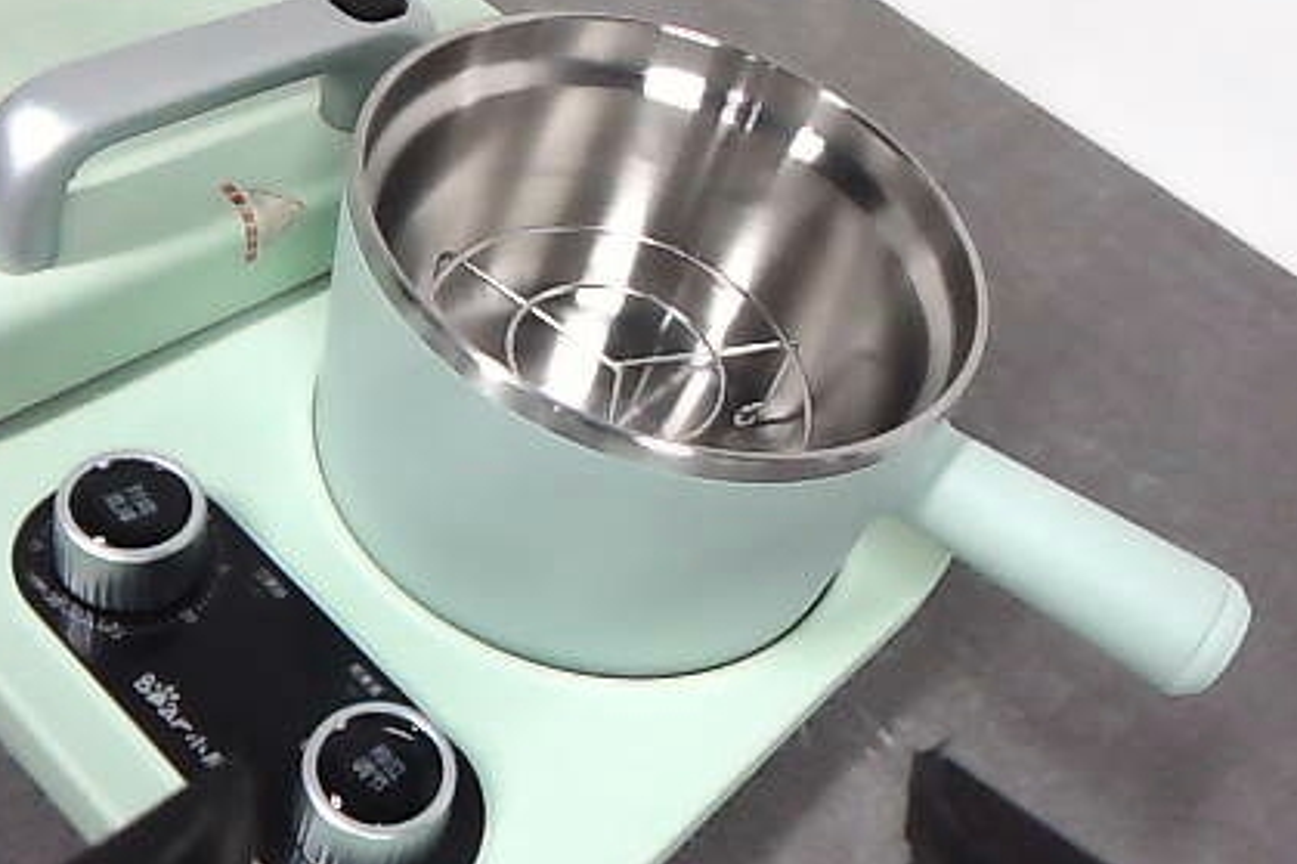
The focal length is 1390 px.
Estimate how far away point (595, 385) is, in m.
0.364
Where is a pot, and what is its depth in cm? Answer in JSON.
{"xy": [660, 311], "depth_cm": 37.2}
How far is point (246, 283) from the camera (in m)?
0.376
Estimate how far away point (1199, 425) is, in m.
0.556
